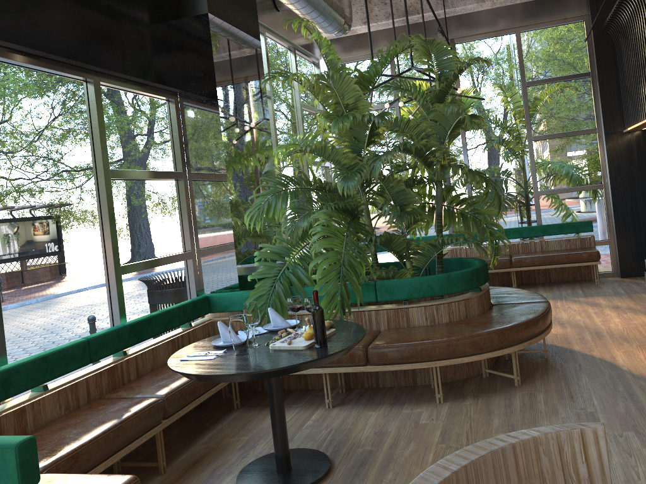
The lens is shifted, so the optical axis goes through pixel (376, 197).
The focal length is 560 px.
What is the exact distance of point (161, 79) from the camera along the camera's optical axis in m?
4.59

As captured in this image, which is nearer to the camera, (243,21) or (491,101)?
(243,21)

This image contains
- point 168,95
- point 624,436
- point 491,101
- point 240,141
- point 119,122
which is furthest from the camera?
point 491,101

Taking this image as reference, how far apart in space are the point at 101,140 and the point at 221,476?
2391 millimetres

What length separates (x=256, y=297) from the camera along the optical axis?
177 inches

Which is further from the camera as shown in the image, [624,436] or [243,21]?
[243,21]

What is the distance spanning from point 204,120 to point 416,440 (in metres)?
3.16

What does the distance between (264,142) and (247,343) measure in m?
3.04

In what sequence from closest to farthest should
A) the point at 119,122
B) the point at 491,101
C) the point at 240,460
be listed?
the point at 240,460 → the point at 119,122 → the point at 491,101

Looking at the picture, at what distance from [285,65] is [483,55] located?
9.84 feet

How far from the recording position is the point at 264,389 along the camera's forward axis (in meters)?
4.70

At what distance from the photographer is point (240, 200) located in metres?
5.05

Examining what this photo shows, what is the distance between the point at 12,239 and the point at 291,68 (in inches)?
201

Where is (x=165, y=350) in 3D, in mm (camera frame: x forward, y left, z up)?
(4179, 1571, -1146)

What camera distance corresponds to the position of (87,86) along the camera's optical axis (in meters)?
3.97

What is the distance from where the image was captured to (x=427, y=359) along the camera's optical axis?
12.8 ft

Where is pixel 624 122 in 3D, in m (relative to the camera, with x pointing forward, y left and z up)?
(7.78, -3.45, 1.04)

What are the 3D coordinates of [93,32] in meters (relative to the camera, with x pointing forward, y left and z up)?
(3.88, 1.97, 1.14)

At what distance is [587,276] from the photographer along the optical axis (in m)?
8.01

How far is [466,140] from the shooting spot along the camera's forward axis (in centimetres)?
857

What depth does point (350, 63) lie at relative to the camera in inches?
354

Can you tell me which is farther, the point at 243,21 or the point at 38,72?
the point at 243,21

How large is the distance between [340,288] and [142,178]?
177cm
